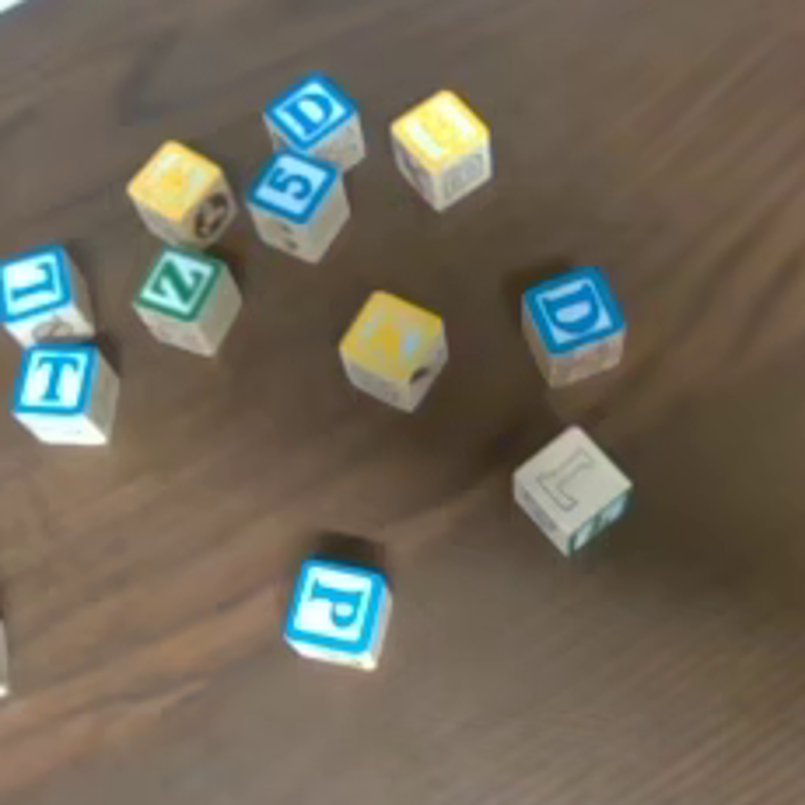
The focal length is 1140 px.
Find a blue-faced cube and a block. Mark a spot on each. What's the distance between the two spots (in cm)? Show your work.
Blue-faced cube: pixel (71, 383), depth ≈ 43.9 cm
Block: pixel (568, 484), depth ≈ 40.0 cm
Offset in the image plane ≈ 18.9 cm
Depth offset = 43.9 - 40.0 = 3.9 cm
Total distance = √(offset in the image plane² + depth offset²) = √(18.9² + 3.9²) = 19.3 cm
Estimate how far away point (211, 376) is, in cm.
46.9
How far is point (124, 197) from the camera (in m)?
0.51
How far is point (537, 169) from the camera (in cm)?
48.6
